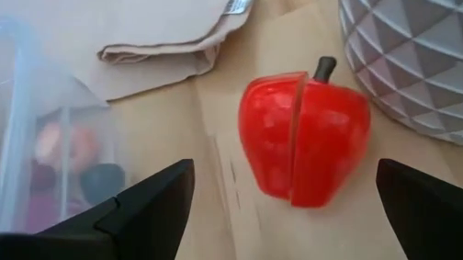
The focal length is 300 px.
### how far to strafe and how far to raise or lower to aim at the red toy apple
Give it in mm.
right by 5 and up by 18

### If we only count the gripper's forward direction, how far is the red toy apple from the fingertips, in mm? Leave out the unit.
8

